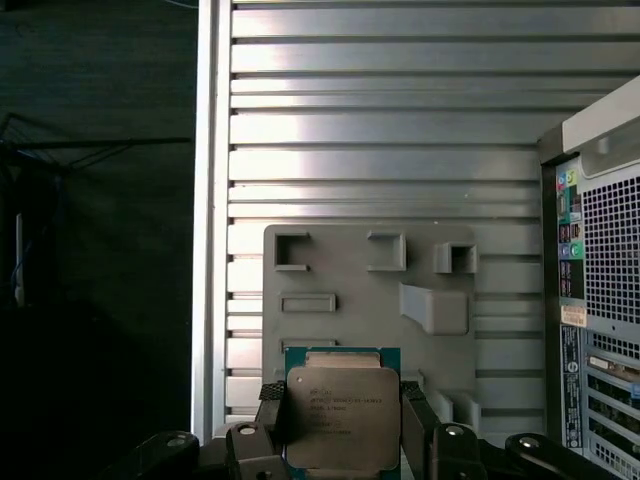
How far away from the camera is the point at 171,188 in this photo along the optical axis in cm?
128.8

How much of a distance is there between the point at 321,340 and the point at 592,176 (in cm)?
29.1

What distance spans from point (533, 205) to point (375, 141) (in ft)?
0.592

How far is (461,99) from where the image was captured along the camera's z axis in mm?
426

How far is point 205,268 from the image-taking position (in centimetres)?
42.1

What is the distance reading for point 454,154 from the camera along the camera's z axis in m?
0.423

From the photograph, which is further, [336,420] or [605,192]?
[605,192]

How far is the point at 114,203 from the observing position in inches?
50.81

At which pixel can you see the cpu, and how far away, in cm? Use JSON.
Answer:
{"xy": [343, 420], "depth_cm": 14.8}

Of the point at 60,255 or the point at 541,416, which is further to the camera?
the point at 60,255

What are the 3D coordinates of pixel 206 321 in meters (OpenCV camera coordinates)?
(-0.118, 0.082, 0.419)

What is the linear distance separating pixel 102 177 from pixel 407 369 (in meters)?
1.249

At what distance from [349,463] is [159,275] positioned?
1.239 m

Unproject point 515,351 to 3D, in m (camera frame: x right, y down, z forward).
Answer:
(0.205, 0.112, 0.409)

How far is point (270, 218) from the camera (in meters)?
0.427

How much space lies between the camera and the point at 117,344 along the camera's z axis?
4.151 feet

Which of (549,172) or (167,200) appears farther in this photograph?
(167,200)

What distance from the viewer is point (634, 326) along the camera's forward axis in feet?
0.974
